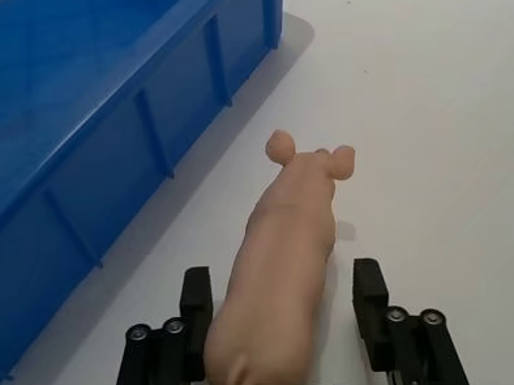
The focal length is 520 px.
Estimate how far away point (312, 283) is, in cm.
15.4
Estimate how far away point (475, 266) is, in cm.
19.6
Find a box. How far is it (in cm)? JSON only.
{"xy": [230, 33], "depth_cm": 22.1}
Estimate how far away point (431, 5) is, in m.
0.296
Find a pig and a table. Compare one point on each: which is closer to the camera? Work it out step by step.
Pig: pixel (283, 240), depth ~ 16.1 cm
Table: pixel (504, 98), depth ~ 24.9 cm
Compare the depths: 16.1 < 24.9
Closer to the camera: pig
